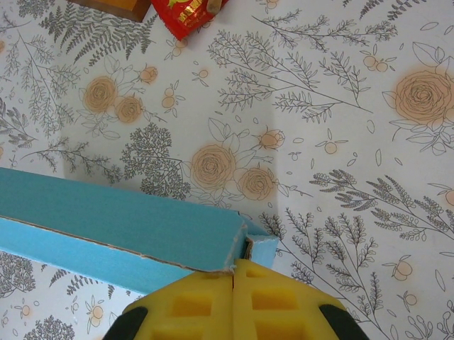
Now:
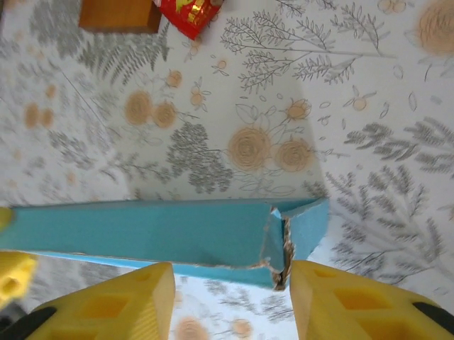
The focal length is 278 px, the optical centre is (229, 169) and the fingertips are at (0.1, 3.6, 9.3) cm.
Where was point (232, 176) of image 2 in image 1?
[188, 191]
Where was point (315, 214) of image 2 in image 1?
[269, 248]
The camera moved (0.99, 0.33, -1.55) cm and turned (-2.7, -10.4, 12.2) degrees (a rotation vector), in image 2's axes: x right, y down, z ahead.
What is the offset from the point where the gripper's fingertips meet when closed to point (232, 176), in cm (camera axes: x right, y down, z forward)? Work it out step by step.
Match in image 1: (188, 191)
Lens distortion: small
Without the rotation = (188, 191) rotated by (2.7, 10.4, -12.2) degrees = (243, 181)
Shift in x = 243 - 232 = 11 px
Pixels from centre = 243 - 229 = 14 px
Depth = (focal length × move right - pixels from centre × move ahead) / shift = (278 × 0.99 - 14 × (-1.55)) / 11 = (275.22 - (-21.7)) / 11 = 296.92 / 11 = 27.0 cm
Right of the camera = (x - centre x) × depth / focal length = (232 - 229) × 27.0 / 278 = 0.3 cm
Down from the camera = (y - centre y) × depth / focal length = (176 - 169) × 27.0 / 278 = 0.7 cm
Offset = (right, down, depth) - fingertips = (0.3, 0.7, 27.0) - (0.1, 3.6, 9.3) = (0.2, -2.9, 17.7) cm
Between the fingers? no
